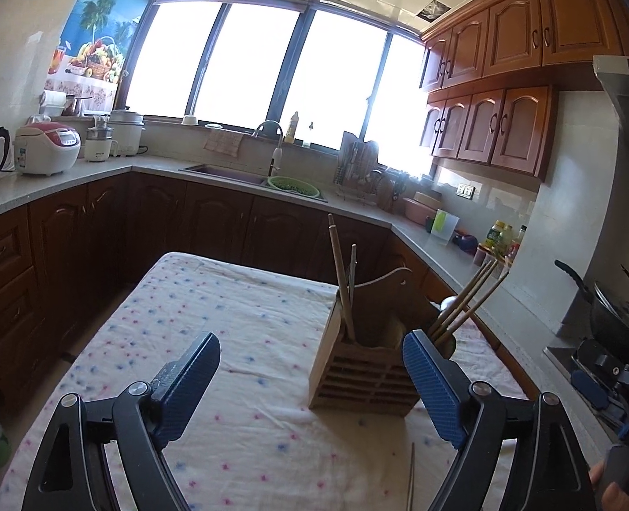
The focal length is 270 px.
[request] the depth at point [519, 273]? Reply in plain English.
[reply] It's 0.827 m away.
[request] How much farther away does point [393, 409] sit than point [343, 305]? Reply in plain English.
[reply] About 0.048 m.
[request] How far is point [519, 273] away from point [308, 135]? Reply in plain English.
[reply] That's roughly 1.593 m.
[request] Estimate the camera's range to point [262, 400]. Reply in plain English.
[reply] Roughly 0.294 m.
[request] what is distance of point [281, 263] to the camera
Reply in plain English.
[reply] Approximately 1.416 m.
